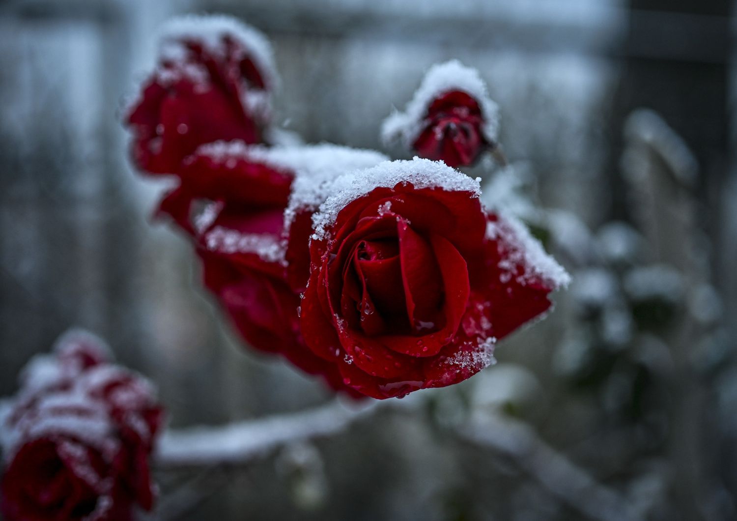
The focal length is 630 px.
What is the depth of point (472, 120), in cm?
22.2
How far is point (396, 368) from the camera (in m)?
0.18
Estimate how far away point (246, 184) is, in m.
0.23
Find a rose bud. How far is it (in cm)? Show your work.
Position in the image: (417, 277)
Edge pixels: (304, 295), (552, 260)
Span in the image = √((552 − 304)² + (295 − 260)²) = 250 px
Real span ≈ 7.3 cm
Distance from the camera = focal length × real span ÷ span in the image = 630 × 7.3 ÷ 250 = 18.4 cm
